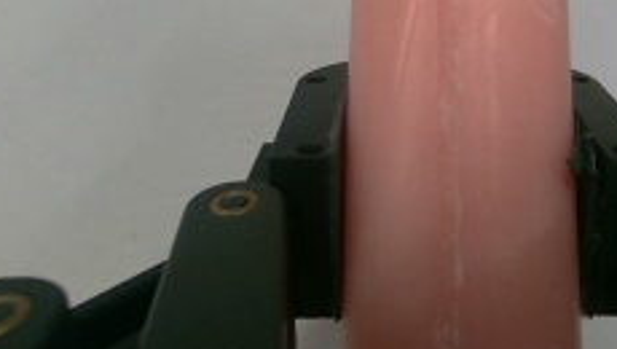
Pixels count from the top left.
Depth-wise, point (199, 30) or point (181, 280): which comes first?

point (181, 280)

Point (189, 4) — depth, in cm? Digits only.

14.5

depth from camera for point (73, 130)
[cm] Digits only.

14.3

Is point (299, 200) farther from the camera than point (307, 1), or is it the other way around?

point (307, 1)

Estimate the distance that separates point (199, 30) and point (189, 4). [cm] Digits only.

0.7

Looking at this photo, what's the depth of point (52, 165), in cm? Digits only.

14.3

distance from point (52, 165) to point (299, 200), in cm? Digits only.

8.4

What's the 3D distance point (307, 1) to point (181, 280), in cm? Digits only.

9.4

